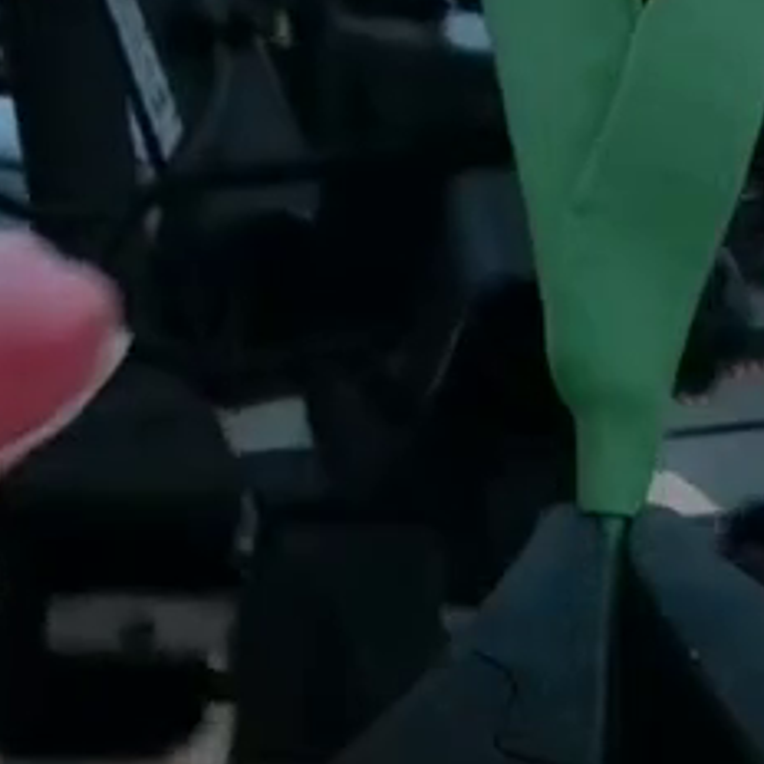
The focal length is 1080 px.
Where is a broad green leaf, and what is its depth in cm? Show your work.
Location: (660, 179)
Opposite edges: (613, 102), (751, 148)
Apparent size = √((751 − 613)² + (148 − 102)²) = 145 px
Real size ≈ 1.5 cm
Depth = focal length × real size / apparent size = 1080 × 1.5 / 145 = 11.2 cm
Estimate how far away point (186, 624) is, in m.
0.19
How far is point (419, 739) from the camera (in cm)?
6.2
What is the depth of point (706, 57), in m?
0.11
